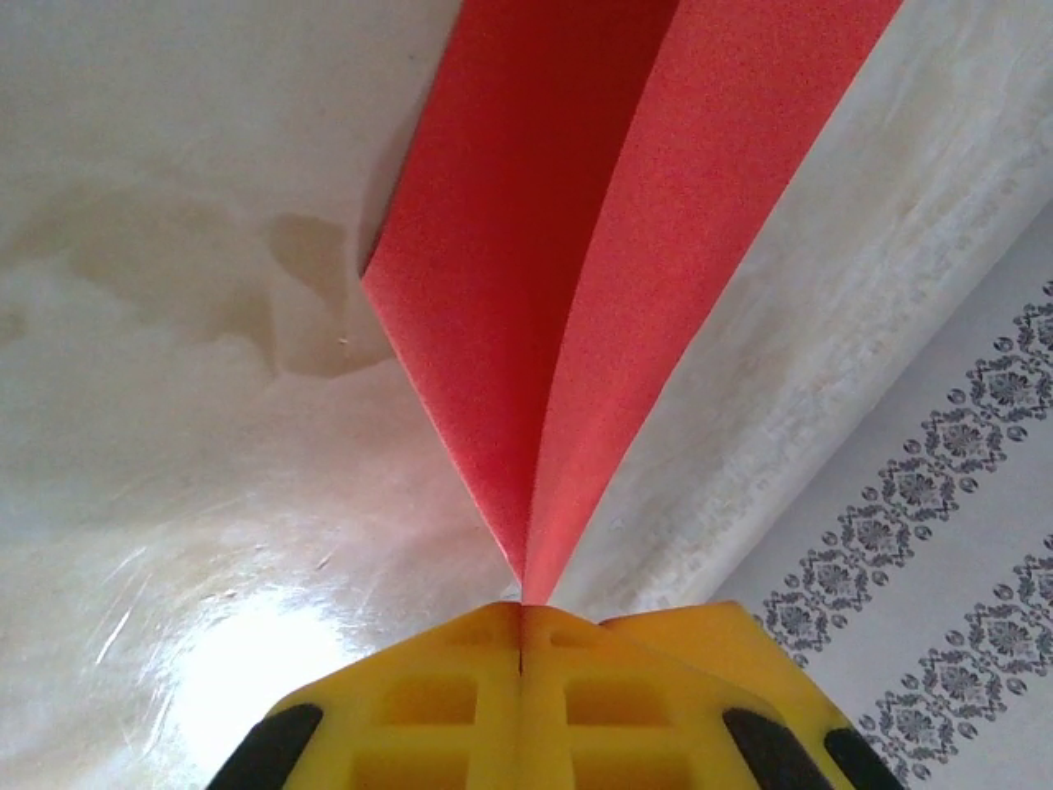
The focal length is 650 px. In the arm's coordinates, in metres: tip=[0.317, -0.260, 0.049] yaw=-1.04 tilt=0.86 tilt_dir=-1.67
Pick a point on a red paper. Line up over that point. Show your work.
Red paper: pixel (609, 147)
Spot straight below the gripper: (382, 485)
Gap right in the picture: about 0.043 m
Gap up in the picture: about 0.048 m
Picture right, in the arm's axes = (cos(yaw), sin(yaw)) = (cos(-1.04), sin(-1.04)) = (0.506, -0.862)
Picture up, in the arm's axes = (-sin(yaw), cos(yaw)) = (0.862, 0.506)
Move = gap right * picture right + gap up * picture up = 0.043 * (0.506, -0.862) + 0.048 * (0.862, 0.506) = (0.063, -0.013) m
New position = tip + move = (0.317, -0.260) + (0.063, -0.013) = (0.380, -0.273) m
Length of the move = sqrt(0.063^2 + (-0.013)^2) = 0.064 m
Lined up to begin with (within 0.02 m)? 0.064 >= 0.02, so no
